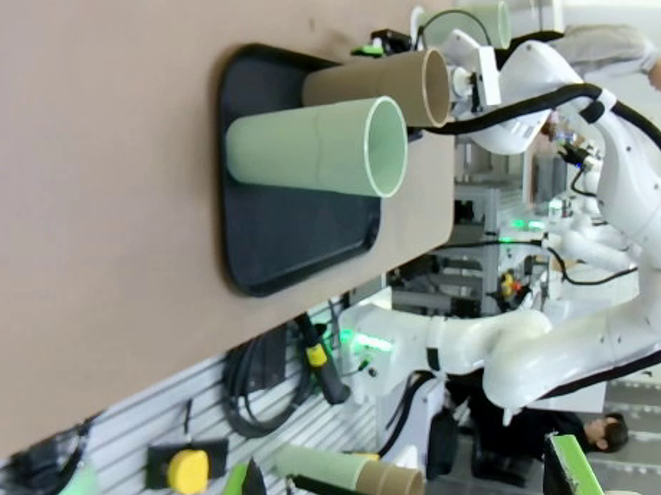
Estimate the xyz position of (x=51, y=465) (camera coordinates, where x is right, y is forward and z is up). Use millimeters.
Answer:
(-290, 451, -217)

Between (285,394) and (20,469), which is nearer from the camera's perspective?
(20,469)

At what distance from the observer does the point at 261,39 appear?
1.744 feet

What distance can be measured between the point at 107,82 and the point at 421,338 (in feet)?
2.570

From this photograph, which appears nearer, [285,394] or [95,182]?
[95,182]

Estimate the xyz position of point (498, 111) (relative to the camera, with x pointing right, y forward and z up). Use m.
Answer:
(0.204, 0.607, 0.169)

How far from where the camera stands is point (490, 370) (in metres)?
0.901

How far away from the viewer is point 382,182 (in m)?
0.470

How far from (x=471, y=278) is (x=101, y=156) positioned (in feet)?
7.922

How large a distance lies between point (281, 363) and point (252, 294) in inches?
12.78

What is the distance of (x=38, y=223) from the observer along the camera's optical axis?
33.5 centimetres

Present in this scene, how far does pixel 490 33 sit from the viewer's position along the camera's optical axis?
813 mm

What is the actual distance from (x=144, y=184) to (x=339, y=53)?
365mm

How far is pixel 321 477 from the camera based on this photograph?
2.684ft

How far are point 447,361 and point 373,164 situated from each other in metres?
0.600

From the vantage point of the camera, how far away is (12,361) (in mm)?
318

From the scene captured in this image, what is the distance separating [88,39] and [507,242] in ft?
6.822

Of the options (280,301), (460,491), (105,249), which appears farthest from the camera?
(460,491)

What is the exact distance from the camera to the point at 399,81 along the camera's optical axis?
1.762ft

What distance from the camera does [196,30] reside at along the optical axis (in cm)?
44.8

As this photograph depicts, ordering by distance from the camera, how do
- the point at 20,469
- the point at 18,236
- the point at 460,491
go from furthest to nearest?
1. the point at 460,491
2. the point at 20,469
3. the point at 18,236

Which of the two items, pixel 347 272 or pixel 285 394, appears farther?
pixel 285 394

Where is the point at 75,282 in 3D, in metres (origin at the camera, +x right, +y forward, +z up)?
(-0.194, 0.367, -0.025)
